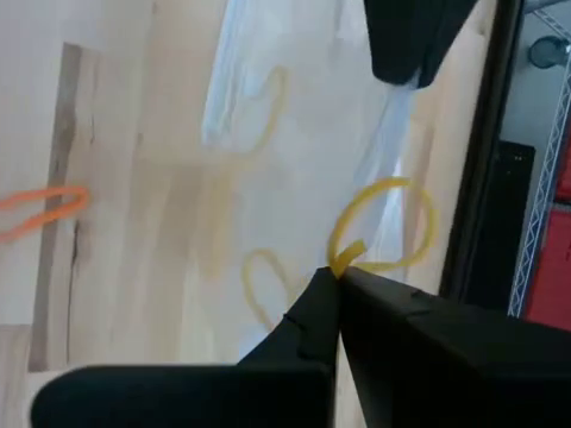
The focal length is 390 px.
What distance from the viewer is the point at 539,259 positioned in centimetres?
108.0

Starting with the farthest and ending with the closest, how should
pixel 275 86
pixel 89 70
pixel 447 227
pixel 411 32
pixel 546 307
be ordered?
pixel 546 307 > pixel 447 227 > pixel 275 86 > pixel 89 70 > pixel 411 32

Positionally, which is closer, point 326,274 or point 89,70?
point 326,274

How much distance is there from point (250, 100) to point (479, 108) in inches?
9.88

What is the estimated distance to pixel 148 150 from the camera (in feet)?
0.810

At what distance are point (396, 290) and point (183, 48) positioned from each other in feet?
0.730

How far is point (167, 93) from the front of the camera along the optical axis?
0.247m

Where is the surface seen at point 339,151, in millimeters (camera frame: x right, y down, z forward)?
(45, -51, 316)

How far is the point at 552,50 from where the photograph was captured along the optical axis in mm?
1476

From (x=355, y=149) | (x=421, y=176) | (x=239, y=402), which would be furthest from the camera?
(x=421, y=176)

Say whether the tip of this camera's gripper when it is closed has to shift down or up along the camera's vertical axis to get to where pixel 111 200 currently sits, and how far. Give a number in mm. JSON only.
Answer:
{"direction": "up", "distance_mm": 28}

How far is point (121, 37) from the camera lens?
231 millimetres

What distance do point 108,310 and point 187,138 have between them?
0.123 meters

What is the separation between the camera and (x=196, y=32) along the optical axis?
0.250m

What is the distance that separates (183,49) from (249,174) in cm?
9.2

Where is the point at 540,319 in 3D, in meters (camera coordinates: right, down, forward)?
(0.734, 0.303, 1.070)

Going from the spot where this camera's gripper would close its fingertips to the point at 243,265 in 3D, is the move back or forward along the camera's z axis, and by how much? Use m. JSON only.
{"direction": "forward", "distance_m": 0.183}

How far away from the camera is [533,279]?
1085mm

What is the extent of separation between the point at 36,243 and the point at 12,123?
68 mm

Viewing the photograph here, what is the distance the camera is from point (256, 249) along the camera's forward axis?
0.294 m

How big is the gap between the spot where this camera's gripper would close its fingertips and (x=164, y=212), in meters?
0.178

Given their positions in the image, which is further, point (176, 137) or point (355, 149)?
point (355, 149)

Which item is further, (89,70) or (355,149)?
(355,149)

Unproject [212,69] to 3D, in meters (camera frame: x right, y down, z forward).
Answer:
(-0.049, -0.096, 0.258)

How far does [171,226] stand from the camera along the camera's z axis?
0.262m

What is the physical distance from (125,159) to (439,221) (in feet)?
0.980

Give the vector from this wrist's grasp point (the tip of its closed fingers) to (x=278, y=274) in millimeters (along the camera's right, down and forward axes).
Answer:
(-19, 29, 198)
